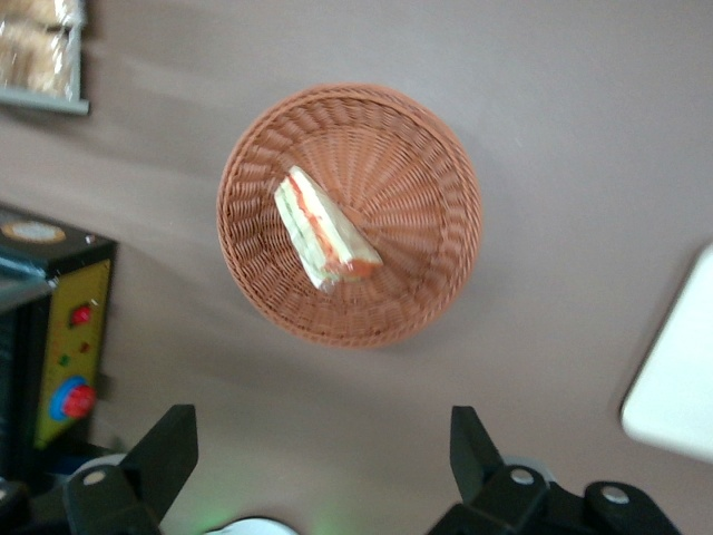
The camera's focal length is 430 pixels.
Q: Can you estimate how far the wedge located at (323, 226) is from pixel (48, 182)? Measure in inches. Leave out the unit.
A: 15.3
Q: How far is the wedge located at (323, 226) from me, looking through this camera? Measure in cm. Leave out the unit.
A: 43.7
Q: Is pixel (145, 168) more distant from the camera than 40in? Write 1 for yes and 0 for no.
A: 0
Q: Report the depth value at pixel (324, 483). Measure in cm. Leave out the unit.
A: 63.8
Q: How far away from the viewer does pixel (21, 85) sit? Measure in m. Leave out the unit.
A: 0.484
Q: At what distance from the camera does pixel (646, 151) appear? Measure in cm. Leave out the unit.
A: 48.1
